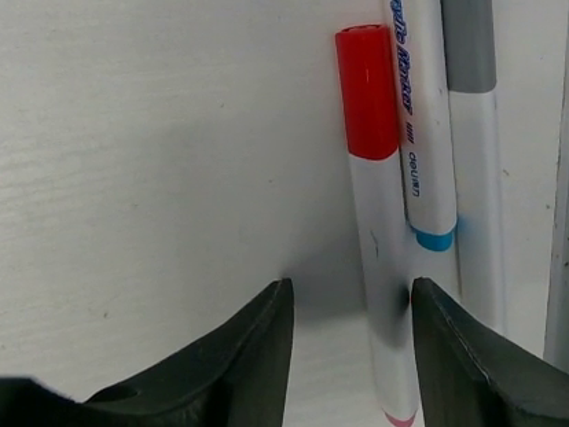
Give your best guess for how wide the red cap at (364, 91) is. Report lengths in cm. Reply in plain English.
The span of the red cap at (364, 91) from edge to edge is 1.3 centimeters.
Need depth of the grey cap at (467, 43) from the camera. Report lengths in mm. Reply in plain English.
From the lens, the grey cap at (467, 43) is about 129 millimeters away.
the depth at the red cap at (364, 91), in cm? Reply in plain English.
The red cap at (364, 91) sits 12.8 centimeters from the camera.
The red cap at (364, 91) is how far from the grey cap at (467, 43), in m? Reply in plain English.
The distance of the grey cap at (467, 43) from the red cap at (364, 91) is about 0.027 meters.
